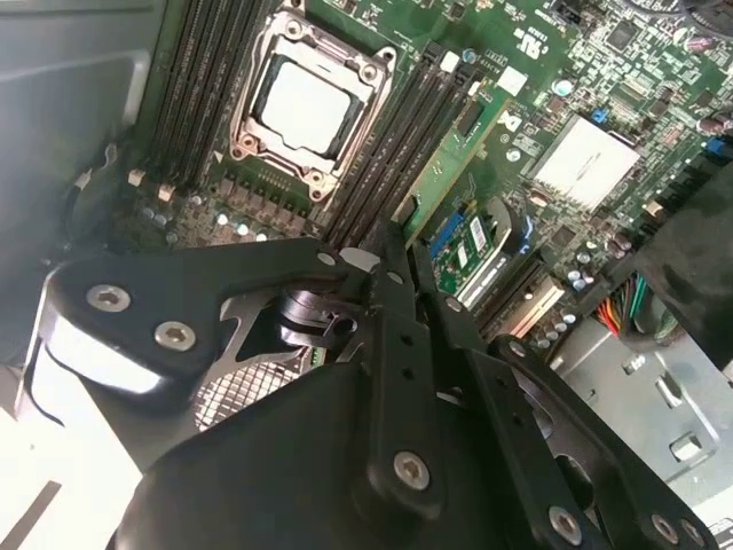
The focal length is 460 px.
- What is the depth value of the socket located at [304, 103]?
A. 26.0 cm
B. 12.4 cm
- A. 26.0 cm
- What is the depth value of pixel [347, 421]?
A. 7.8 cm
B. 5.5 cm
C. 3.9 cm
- A. 7.8 cm
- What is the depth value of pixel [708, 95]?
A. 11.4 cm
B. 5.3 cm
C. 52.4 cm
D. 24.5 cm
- D. 24.5 cm
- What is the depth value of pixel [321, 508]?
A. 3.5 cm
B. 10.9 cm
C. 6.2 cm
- C. 6.2 cm
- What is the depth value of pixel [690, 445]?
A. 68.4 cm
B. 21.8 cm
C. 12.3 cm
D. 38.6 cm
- B. 21.8 cm
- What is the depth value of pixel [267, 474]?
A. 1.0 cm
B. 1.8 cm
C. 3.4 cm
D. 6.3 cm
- D. 6.3 cm
